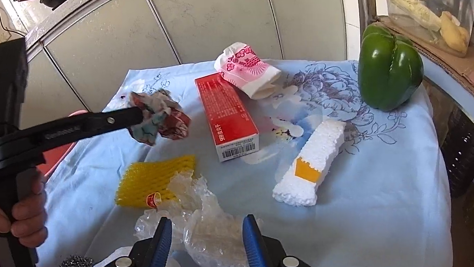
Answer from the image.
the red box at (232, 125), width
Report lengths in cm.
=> About 4.0cm
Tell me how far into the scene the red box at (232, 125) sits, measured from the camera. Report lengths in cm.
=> About 20.1cm
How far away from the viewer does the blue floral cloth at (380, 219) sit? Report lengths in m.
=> About 0.120m
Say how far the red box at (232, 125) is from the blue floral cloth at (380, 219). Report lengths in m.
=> About 0.155m
